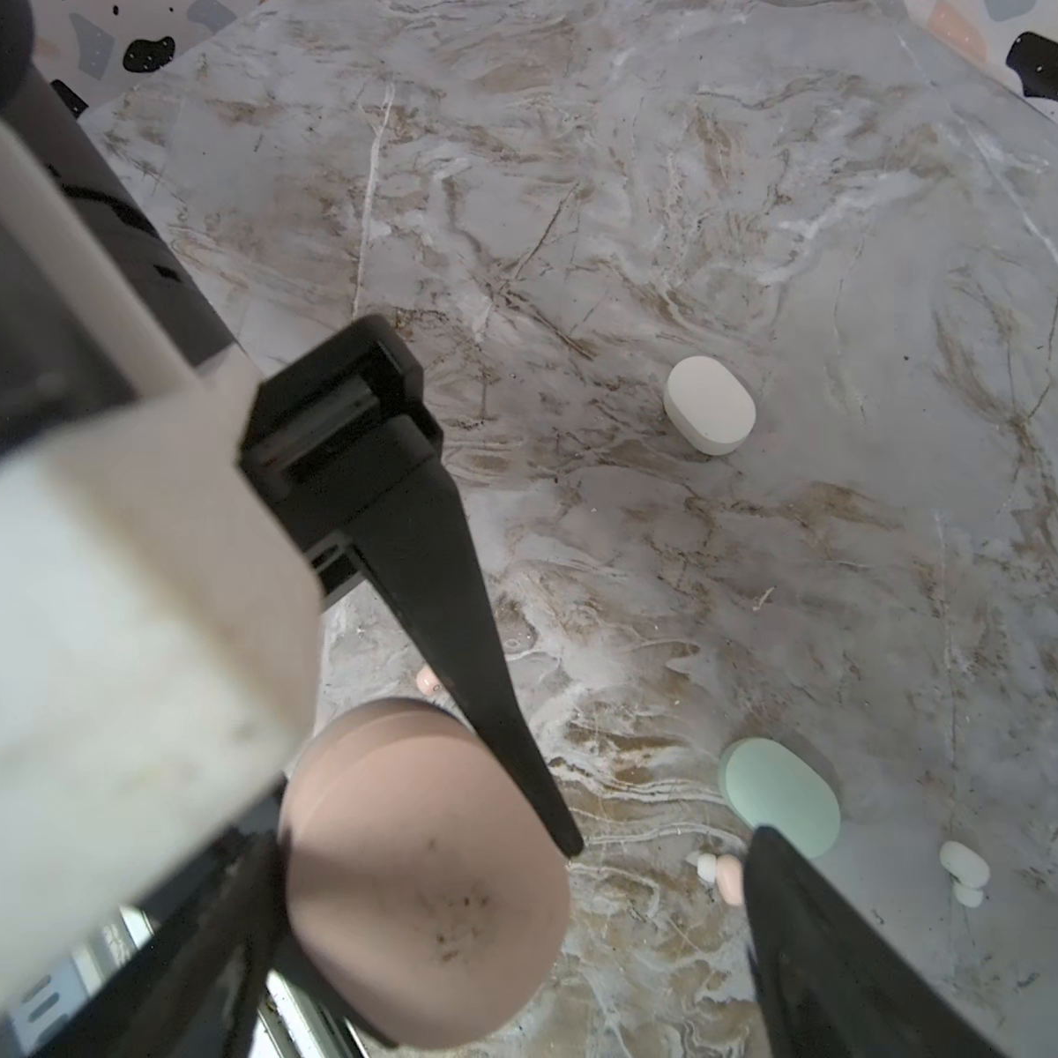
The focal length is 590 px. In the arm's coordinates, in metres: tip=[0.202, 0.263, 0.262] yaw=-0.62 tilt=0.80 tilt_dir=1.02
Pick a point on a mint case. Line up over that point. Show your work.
Mint case: pixel (779, 807)
Where the gripper would land: (512, 852)
Error right in the picture ≈ 0.121 m
Error up in the picture ≈ -0.012 m (measured in the arm's xy plane; from this camera angle, the point appears above the landing spot)
Picture right, in the arm's axes = (cos(yaw), sin(yaw)) = (cos(-0.62), sin(-0.62)) = (0.814, -0.581)
Picture up, in the arm's axes = (-sin(yaw), cos(yaw)) = (0.581, 0.814)
Move = error right × picture right + error up × picture up = 0.121 × (0.814, -0.581) + (-0.012) × (0.581, 0.814) = (0.092, -0.080) m
Target = tip + move = (0.202, 0.263) + (0.092, -0.080) = (0.294, 0.183) m
Length of the move = √(0.092² + (-0.080)²) = 0.122 m
Already lined up (within 0.02 m)? 0.122 ≥ 0.02, so no
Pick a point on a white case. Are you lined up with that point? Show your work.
White case: pixel (708, 404)
Where the gripper would land: (512, 852)
Error right in the picture ≈ 0.106 m
Error up in the picture ≈ 0.199 m
Picture right, in the arm's axes = (cos(yaw), sin(yaw)) = (cos(-0.62), sin(-0.62)) = (0.814, -0.581)
Picture up, in the arm's axes = (-sin(yaw), cos(yaw)) = (0.581, 0.814)
Move = error right × picture right + error up × picture up = 0.106 × (0.814, -0.581) + 0.199 × (0.581, 0.814) = (0.202, 0.100) m
Target = tip + move = (0.202, 0.263) + (0.202, 0.100) = (0.404, 0.363) m
Length of the move = √(0.202² + 0.100²) = 0.225 m
Lined up (within 0.02 m)? 0.225 ≥ 0.02, so no
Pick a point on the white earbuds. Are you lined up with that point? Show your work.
White earbuds: pixel (964, 869)
Where the gripper would land: (512, 852)
Error right in the picture ≈ 0.212 m
Error up in the picture ≈ -0.040 m
Picture right, in the arm's axes = (cos(yaw), sin(yaw)) = (cos(-0.62), sin(-0.62)) = (0.814, -0.581)
Picture up, in the arm's axes = (-sin(yaw), cos(yaw)) = (0.581, 0.814)
Move = error right × picture right + error up × picture up = 0.212 × (0.814, -0.581) + (-0.040) × (0.581, 0.814) = (0.149, -0.156) m
Target = tip + move = (0.202, 0.263) + (0.149, -0.156) = (0.351, 0.107) m
Length of the move = √(0.149² + (-0.156)²) = 0.216 m
Lined up (within 0.02 m)? 0.216 ≥ 0.02, so no
